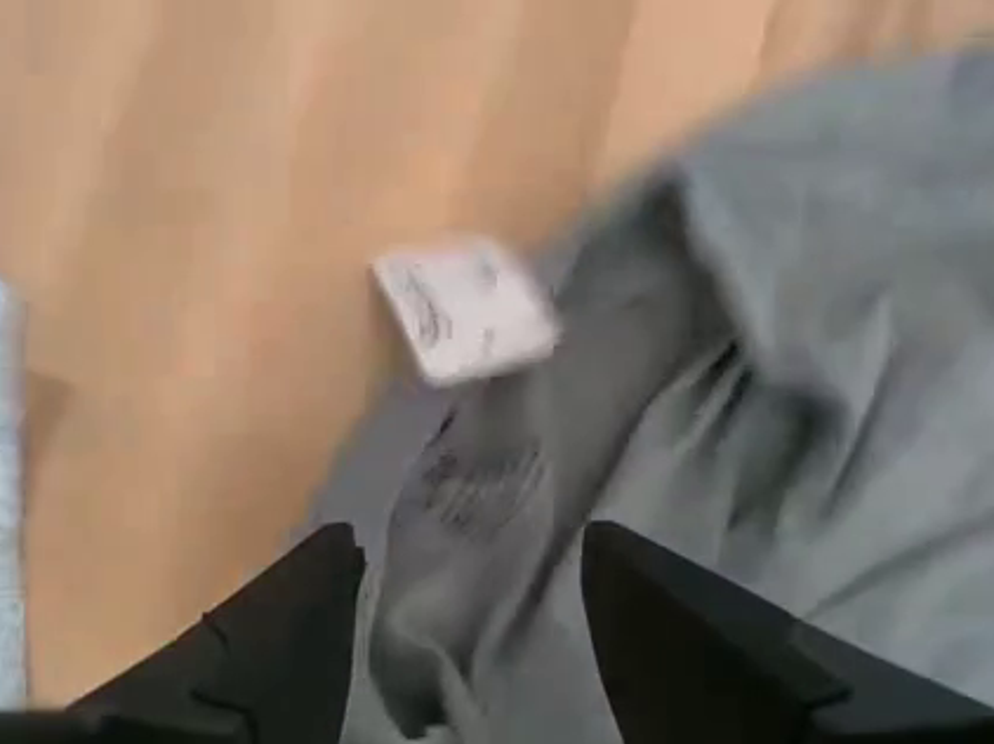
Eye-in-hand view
Measured along the approach axis, the fingertips are short of the white label located at (460, 307) by 9.9 centimetres.
In the gripper frame, the vertical correction needed to align with the white label located at (460, 307) is 1.8 centimetres up.
